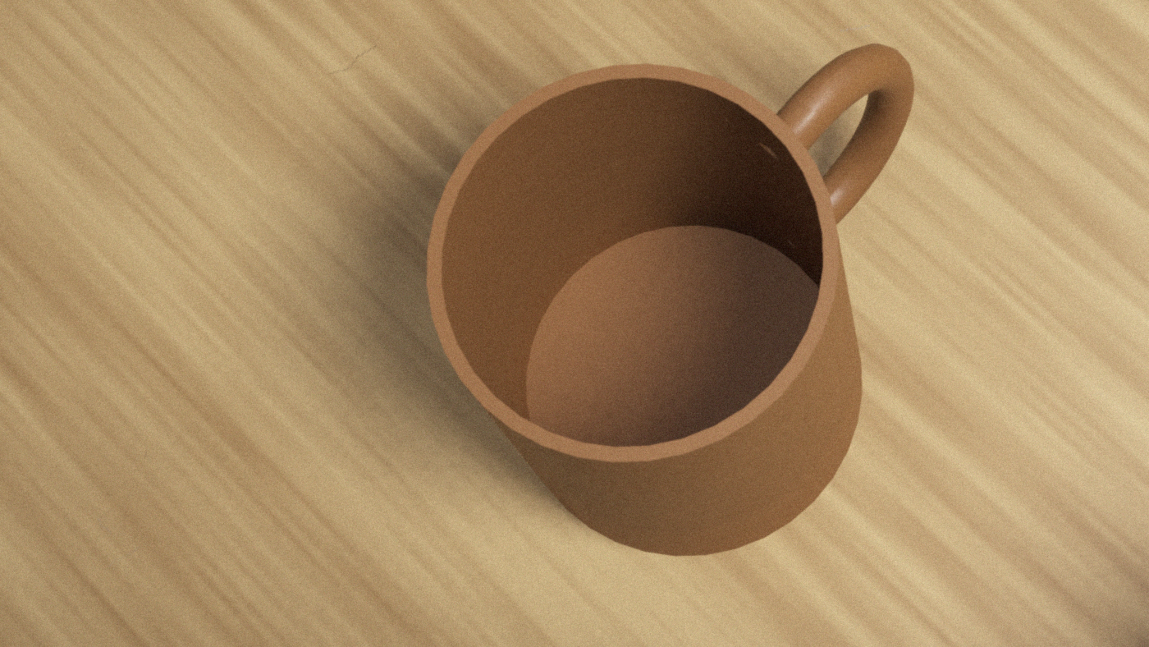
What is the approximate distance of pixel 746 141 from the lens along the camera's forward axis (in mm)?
527

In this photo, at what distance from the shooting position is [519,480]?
23.55 inches

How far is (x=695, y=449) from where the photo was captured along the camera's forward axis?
487 mm

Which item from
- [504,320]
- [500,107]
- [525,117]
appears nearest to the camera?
[525,117]

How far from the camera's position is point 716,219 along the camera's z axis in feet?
1.957

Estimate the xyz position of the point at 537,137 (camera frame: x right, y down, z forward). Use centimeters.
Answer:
(-0.8, -3.9, 52.5)

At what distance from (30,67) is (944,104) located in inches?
9.14

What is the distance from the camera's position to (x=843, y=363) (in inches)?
20.97

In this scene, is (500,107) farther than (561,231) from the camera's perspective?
Yes

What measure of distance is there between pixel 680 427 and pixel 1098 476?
0.097 m

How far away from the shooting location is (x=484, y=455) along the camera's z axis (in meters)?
0.601

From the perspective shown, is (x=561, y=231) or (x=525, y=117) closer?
(x=525, y=117)

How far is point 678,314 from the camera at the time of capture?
1.964 ft

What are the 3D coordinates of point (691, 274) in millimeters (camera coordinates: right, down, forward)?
(28, -12, 601)

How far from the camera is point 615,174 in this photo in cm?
56.4

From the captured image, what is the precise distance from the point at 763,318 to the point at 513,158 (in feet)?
0.316

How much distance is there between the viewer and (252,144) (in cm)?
63.2

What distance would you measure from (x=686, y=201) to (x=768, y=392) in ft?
0.351

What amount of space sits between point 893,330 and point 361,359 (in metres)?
0.128

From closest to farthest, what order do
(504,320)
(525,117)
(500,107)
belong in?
(525,117) < (504,320) < (500,107)

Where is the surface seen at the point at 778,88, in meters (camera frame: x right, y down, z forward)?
(0.050, -0.057, 0.614)

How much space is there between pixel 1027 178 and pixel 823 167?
0.048 metres
